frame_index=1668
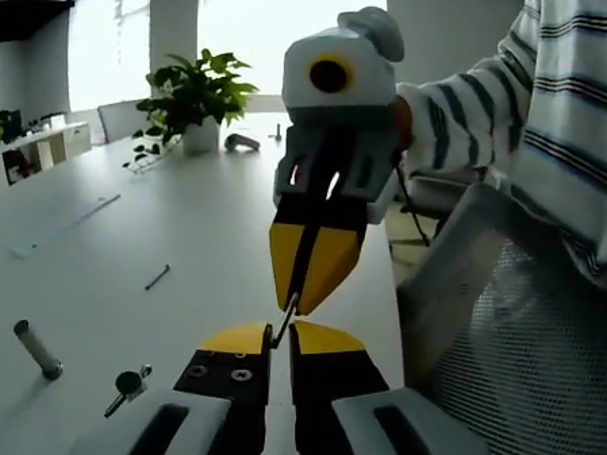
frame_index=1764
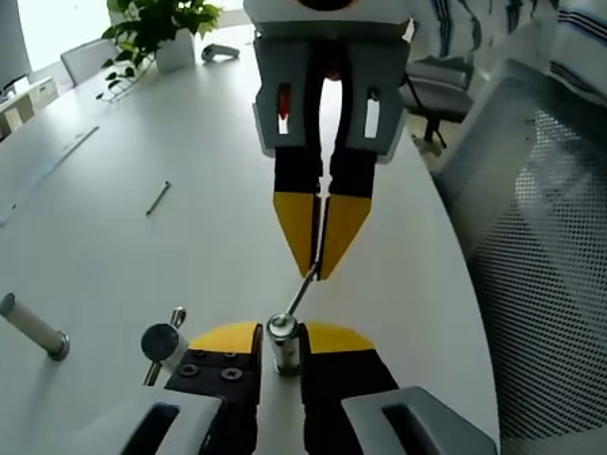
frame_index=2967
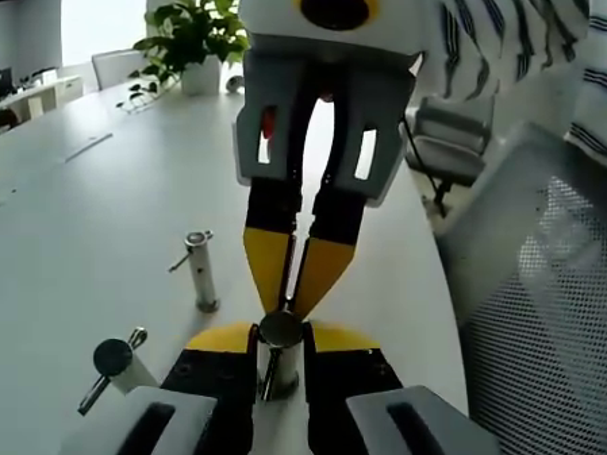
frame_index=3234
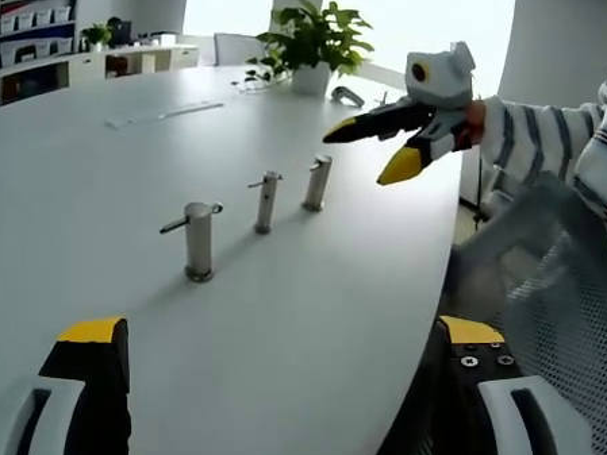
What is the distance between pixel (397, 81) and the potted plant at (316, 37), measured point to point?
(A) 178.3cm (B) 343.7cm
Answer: A
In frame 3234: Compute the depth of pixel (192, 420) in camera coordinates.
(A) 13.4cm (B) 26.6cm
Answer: A
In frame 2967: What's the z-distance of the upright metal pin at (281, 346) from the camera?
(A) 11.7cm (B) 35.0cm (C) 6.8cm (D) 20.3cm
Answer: A
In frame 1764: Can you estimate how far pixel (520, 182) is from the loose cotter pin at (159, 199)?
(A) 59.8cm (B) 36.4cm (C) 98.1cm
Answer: B
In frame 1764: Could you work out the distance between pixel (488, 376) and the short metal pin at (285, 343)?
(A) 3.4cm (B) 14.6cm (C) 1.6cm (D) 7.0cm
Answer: B
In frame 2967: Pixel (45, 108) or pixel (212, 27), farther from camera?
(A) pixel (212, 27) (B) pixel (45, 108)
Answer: B
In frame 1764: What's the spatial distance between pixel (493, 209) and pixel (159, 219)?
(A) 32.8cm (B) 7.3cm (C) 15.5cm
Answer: A
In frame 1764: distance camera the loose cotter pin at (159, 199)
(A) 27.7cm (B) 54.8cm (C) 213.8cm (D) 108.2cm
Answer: A
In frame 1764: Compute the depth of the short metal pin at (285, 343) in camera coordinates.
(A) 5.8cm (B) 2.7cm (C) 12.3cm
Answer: C
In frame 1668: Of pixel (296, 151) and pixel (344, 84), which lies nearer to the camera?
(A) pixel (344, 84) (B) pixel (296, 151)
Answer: A
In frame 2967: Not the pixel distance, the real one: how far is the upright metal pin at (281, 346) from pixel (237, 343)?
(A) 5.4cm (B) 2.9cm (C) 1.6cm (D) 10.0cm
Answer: B
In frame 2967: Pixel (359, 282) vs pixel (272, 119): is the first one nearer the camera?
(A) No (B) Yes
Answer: A
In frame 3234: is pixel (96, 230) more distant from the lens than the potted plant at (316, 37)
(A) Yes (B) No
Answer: B
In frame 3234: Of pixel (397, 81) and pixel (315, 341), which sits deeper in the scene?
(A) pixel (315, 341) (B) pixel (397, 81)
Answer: B
